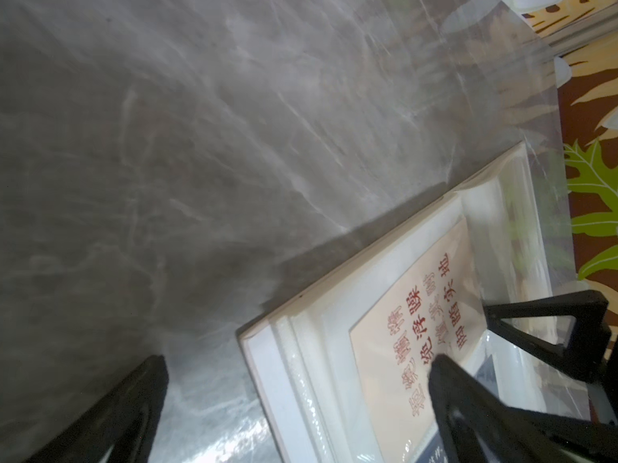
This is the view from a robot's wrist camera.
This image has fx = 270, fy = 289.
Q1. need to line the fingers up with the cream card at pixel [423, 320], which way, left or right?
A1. right

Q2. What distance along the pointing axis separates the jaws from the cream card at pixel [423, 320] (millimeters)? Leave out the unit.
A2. 70

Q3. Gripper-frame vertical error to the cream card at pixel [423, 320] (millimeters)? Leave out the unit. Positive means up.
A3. -49

